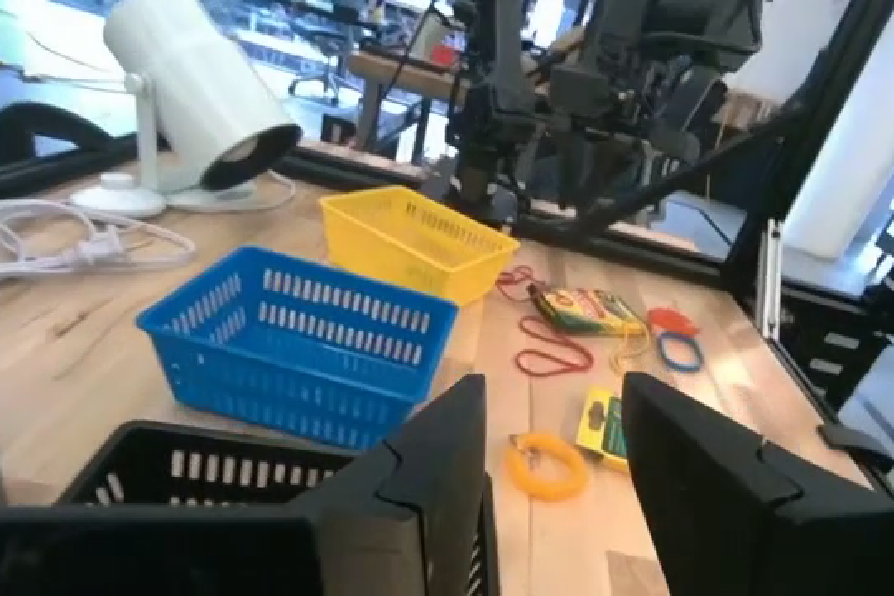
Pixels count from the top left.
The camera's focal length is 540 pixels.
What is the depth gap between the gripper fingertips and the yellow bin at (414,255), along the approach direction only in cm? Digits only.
31.5
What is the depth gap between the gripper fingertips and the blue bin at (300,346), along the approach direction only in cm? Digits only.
24.3
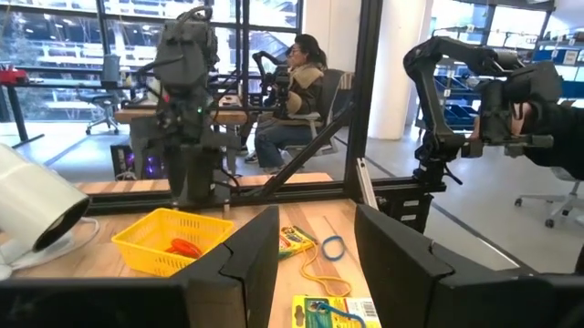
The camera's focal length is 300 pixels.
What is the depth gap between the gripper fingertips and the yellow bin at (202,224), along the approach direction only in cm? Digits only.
35.2
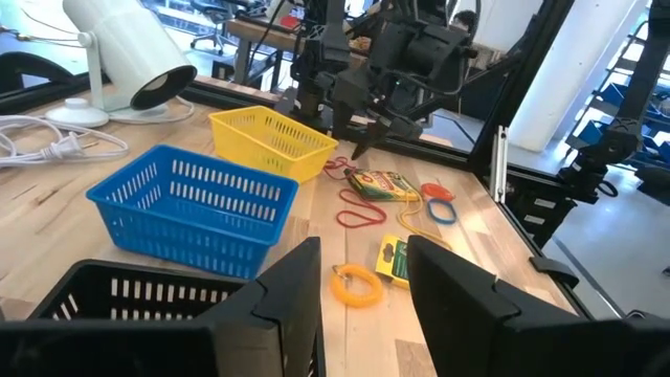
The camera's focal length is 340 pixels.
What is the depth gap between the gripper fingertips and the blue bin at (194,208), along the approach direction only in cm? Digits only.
23.9
